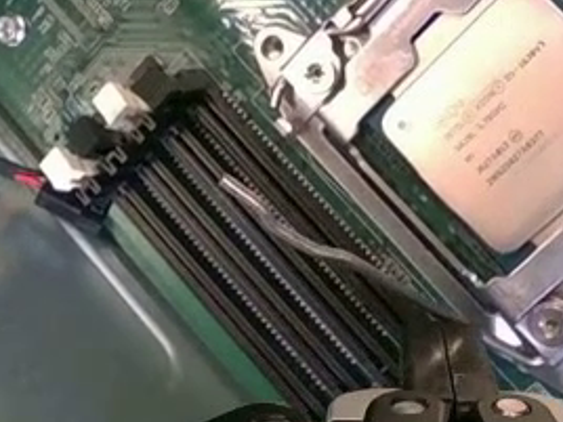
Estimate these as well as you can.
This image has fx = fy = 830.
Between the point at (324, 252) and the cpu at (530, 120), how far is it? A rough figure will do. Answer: 5 cm.
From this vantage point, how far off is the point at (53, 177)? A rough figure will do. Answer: 19 cm.
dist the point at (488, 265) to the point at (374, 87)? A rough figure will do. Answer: 4 cm.
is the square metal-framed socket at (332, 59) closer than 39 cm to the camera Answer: Yes.
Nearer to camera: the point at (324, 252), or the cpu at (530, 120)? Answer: The cpu at (530, 120).
